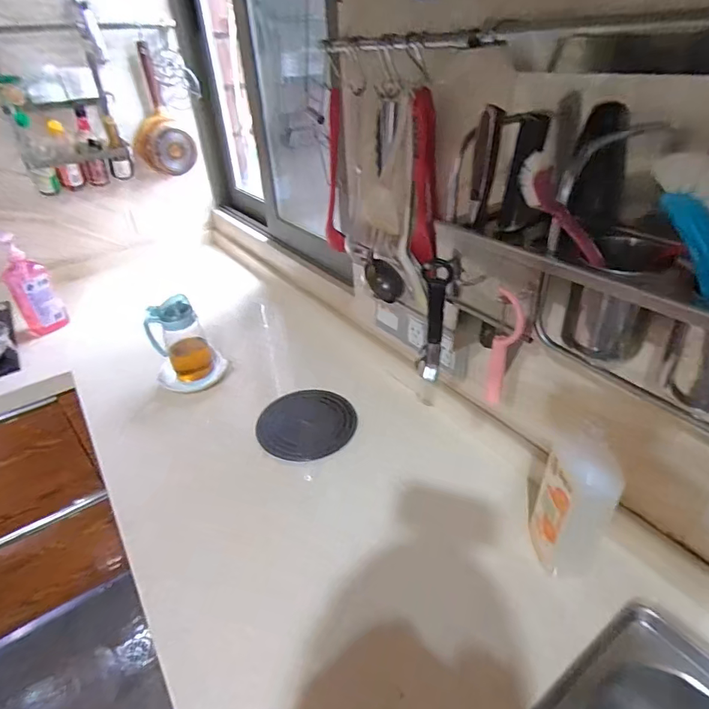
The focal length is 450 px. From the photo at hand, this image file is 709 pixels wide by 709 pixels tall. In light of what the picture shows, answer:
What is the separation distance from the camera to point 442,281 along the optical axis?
56.3cm

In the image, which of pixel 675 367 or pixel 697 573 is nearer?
pixel 675 367

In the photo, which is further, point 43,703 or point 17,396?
point 43,703

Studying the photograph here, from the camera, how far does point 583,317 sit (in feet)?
1.562

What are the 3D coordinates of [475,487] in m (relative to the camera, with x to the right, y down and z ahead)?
(0.190, 0.209, 0.710)

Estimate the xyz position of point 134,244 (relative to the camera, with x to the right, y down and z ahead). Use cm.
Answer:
(-76.3, -38.2, 156.7)

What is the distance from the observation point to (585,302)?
46.8cm

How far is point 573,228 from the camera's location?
16.73 inches

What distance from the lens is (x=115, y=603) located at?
1.389 metres

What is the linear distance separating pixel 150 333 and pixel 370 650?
27.55 inches

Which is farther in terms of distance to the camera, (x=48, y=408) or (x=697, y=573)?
(x=48, y=408)

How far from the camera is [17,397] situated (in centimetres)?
103.2

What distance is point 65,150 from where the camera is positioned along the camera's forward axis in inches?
47.35

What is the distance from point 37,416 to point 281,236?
0.756 metres

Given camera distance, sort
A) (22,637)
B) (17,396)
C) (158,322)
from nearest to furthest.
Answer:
(158,322), (17,396), (22,637)

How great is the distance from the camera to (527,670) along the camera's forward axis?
51.6 centimetres

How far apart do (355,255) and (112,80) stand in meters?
0.964

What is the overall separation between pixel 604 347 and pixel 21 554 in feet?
5.012

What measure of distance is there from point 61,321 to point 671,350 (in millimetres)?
1318

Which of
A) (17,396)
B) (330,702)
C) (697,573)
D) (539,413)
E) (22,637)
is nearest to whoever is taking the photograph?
(330,702)

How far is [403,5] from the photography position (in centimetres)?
59.8

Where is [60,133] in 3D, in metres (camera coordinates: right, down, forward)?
(-0.768, -0.577, 1.178)

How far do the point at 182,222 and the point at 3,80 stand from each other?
1.938 ft
